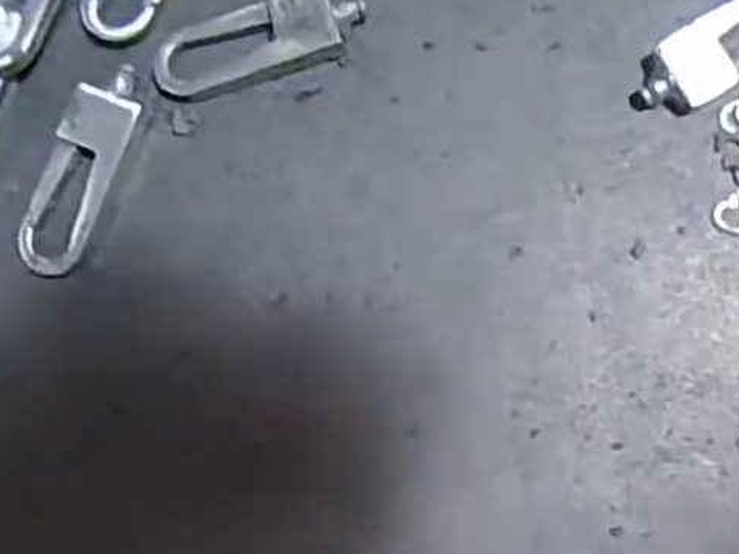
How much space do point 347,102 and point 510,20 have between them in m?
0.04

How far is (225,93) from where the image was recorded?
19.9 centimetres

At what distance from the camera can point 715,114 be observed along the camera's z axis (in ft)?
0.60

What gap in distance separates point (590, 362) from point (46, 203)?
0.373 feet

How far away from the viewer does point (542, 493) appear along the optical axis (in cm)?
18.3

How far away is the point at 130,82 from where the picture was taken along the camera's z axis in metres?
0.20

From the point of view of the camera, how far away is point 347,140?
0.19m

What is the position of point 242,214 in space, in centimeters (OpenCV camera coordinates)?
(-2.5, -1.3, 19.7)

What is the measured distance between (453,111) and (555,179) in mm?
25

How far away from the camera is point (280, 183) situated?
196 millimetres

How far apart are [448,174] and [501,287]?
0.082ft

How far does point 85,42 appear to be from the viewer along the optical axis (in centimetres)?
20.3

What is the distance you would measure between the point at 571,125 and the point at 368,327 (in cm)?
5.8

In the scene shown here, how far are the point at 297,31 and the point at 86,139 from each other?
0.156 ft

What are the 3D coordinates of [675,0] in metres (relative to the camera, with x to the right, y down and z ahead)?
(0.063, -0.057, 0.188)

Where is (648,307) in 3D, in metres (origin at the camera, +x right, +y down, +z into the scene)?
(0.055, 0.006, 0.183)

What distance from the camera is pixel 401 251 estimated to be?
192 mm

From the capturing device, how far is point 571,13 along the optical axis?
19.1 cm
